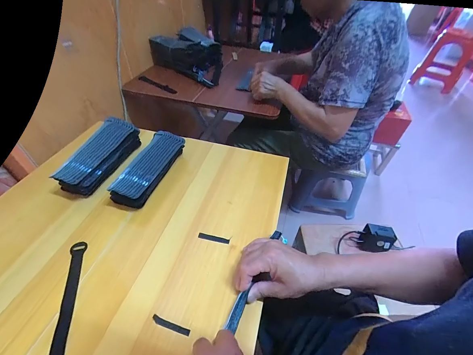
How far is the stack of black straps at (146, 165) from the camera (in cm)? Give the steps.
Opposite edges: (173, 134), (119, 204)
Actual span ≈ 20.0 cm
Span in the image = √((173 − 119)² + (204 − 134)²) = 88 px
Focal length ≈ 230 px
Depth = focal length × actual span ÷ span in the image = 230 × 20.0 ÷ 88 = 52.3 cm
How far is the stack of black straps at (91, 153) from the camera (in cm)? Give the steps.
Opposite edges: (131, 123), (64, 191)
Actual span ≈ 22.1 cm
Span in the image = √((131 − 64)² + (191 − 123)²) = 95 px
Depth = focal length × actual span ÷ span in the image = 230 × 22.1 ÷ 95 = 53.5 cm
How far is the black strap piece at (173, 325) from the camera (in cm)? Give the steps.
Opposite edges: (152, 317), (189, 334)
Actual span ≈ 6.0 cm
Span in the image = √((189 − 152)² + (334 − 317)²) = 41 px
Depth = focal length × actual span ÷ span in the image = 230 × 6.0 ÷ 41 = 33.7 cm
